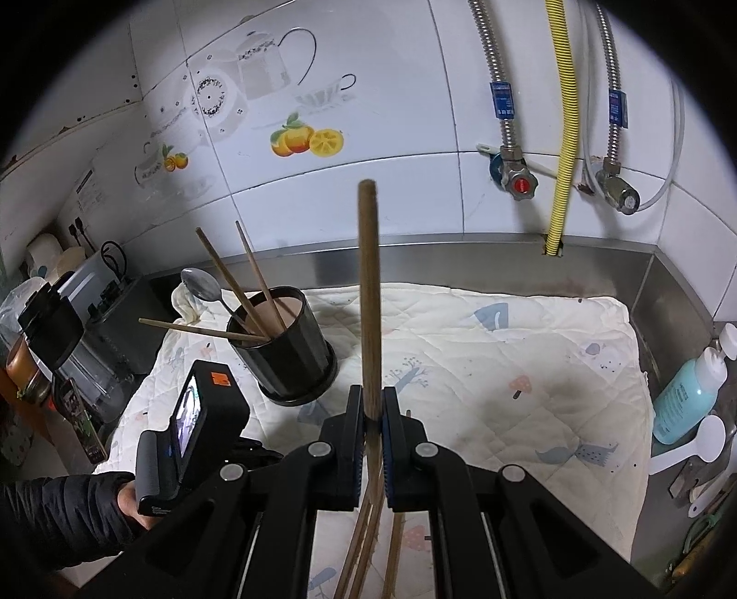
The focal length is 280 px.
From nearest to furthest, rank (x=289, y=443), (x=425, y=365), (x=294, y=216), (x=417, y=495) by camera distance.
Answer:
1. (x=417, y=495)
2. (x=289, y=443)
3. (x=425, y=365)
4. (x=294, y=216)

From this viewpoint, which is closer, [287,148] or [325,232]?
[287,148]

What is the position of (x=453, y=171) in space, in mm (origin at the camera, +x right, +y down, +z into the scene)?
(98, -172, 292)

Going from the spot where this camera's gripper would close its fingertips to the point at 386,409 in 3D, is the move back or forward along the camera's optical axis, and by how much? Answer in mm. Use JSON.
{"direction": "back", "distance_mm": 26}

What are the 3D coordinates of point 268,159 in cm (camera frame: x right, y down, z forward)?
(-13.9, -21.3, 32.2)

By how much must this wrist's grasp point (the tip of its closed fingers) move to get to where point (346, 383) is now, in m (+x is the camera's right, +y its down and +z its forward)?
(-0.032, 0.048, 0.218)

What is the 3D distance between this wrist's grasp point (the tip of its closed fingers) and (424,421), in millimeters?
184

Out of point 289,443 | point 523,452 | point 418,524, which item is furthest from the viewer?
point 289,443

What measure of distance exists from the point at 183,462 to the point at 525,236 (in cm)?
41.6

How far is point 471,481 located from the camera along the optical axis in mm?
65

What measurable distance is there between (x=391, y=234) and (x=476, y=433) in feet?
0.884

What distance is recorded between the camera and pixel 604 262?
0.285m

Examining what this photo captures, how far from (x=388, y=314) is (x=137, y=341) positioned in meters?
0.487

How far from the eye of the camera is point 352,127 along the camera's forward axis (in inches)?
10.96

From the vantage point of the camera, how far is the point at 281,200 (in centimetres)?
36.4

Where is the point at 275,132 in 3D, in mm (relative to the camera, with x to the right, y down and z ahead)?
(-124, -238, 293)

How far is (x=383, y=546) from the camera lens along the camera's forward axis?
192 mm

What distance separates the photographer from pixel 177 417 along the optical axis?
0.168 meters

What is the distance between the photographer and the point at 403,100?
0.244 meters

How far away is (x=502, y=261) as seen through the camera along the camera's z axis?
0.331 m

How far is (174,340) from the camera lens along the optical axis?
1.581ft

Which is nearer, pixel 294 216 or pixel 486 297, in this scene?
pixel 486 297

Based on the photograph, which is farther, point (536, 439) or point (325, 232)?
point (325, 232)

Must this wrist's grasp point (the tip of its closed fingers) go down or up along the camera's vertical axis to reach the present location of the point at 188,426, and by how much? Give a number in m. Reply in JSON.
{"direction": "down", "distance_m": 0.034}

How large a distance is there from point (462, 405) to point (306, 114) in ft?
1.269

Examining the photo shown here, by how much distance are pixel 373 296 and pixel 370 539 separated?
23.5cm

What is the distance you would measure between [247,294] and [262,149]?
25.2cm
